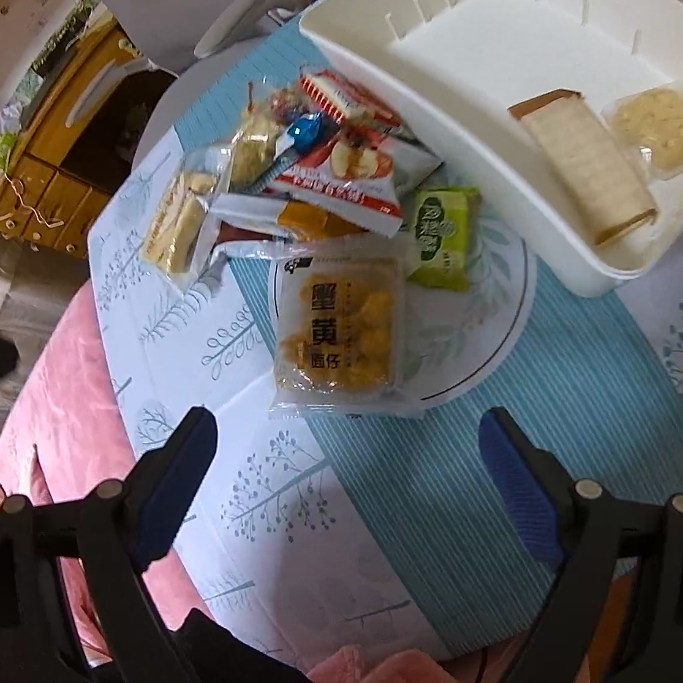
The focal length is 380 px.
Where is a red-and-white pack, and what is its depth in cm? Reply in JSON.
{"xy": [346, 181], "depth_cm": 21.9}
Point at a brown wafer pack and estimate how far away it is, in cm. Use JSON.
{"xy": [581, 162], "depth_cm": 20.7}
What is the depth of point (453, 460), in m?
0.22
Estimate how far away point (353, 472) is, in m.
0.25
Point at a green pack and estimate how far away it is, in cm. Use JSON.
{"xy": [440, 236], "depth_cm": 23.7}
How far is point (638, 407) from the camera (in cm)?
17.9
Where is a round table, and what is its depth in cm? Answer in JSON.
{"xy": [468, 499], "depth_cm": 21.3}
